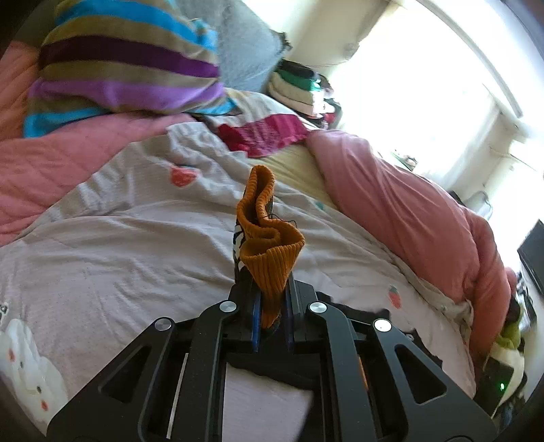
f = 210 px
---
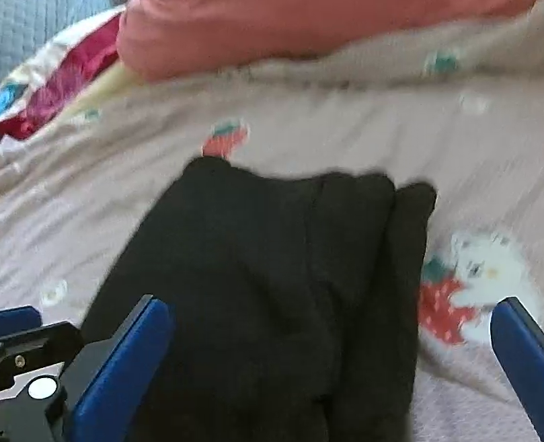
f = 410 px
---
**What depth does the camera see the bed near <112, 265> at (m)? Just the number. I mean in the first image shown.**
0.203

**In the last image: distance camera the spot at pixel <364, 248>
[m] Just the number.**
0.221

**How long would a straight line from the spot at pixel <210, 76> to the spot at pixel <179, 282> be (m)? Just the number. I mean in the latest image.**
0.446

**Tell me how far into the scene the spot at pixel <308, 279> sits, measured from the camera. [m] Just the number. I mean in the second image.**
0.212

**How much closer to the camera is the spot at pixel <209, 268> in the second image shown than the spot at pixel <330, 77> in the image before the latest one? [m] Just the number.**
1.875

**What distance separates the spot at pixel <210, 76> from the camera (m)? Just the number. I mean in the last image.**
0.601

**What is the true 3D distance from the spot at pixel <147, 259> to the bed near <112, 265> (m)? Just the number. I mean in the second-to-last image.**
0.052

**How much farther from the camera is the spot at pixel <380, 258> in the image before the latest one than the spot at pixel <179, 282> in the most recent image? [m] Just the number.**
0.290

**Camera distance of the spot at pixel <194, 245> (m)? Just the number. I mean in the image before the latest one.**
0.283

